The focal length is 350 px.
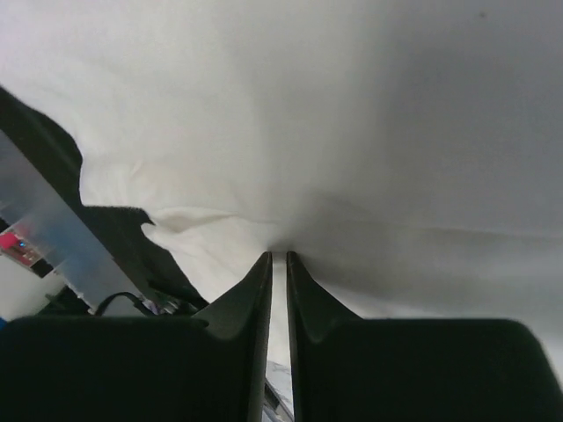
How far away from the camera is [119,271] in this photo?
34.7 cm

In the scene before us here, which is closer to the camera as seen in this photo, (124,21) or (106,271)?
(124,21)

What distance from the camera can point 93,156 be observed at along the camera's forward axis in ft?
0.617

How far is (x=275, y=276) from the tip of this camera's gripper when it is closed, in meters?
0.020

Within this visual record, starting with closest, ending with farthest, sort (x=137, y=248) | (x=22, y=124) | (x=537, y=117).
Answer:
1. (x=537, y=117)
2. (x=22, y=124)
3. (x=137, y=248)

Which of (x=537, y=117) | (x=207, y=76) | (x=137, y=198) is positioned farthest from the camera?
(x=137, y=198)

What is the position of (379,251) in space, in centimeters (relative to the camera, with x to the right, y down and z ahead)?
(3.5, 1.3, 12.2)

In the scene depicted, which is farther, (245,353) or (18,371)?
(245,353)

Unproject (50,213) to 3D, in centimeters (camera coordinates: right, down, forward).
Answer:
(-22.9, -0.2, 33.9)

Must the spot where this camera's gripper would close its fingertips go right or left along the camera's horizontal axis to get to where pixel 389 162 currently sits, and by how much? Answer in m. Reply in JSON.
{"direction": "right", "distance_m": 0.032}

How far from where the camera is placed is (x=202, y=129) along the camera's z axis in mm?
133

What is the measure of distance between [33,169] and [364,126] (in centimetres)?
27.9

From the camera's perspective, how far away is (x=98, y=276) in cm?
43.1

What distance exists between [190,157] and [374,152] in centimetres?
8.3

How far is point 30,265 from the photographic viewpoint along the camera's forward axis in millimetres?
605

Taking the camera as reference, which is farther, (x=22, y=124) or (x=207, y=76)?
(x=22, y=124)

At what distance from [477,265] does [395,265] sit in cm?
2.7

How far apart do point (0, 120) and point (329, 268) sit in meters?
0.245

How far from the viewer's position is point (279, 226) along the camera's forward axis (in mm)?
143

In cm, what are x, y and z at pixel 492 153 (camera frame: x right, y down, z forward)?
(4.8, -1.4, 7.8)

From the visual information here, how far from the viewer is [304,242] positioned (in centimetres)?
14.1

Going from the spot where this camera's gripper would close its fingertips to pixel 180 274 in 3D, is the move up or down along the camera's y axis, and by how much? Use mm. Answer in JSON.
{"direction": "down", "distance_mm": 24}

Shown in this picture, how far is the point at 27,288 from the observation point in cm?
169.7

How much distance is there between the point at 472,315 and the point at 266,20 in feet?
0.370

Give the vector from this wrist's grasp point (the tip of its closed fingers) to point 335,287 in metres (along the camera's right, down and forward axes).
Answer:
(0.025, 0.012, 0.001)

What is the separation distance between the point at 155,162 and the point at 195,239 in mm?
48

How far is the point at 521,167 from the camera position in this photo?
0.251 feet
